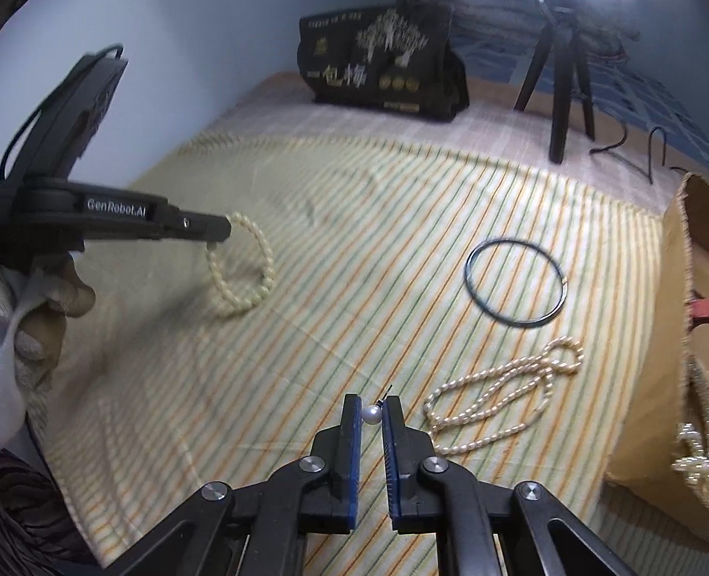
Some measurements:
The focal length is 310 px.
How far is the black bag at pixel (384, 76) located from the small pearl earring at pixel (371, 415)? No need to be exact. Use a full sentence. The actual distance between the black bag at pixel (384, 76) and the small pearl earring at pixel (371, 415) is close to 15 inches.
In the actual world, point (520, 452) is how far from point (439, 474)? No need to be exact. Tell me briefly. The estimated distance from point (439, 474) to point (520, 452) is 3 inches.
Estimate how far from the lens the black bag at pixel (384, 76) is. No need to be exact. Use a full sentence. As far as I can tell, the black bag at pixel (384, 76) is 12 inches from the camera.
Which of point (439, 474) or the small pearl earring at pixel (371, 415) is the shorter distance from the camera? Use a full sentence. Of the two, point (439, 474) and the small pearl earring at pixel (371, 415), the one nearest the camera is point (439, 474).
Is point (580, 406) less than 2 inches from the camera? No
How far into the scene is point (520, 452), counting from the camera? No need to be exact. Tell me briefly. Point (520, 452) is at a depth of 5 inches.
Tell me how far it is between point (580, 406) and point (537, 132). No need to be exact. Tell me briefly. The Euclidean distance from point (580, 406) to point (537, 132) measures 12 inches.
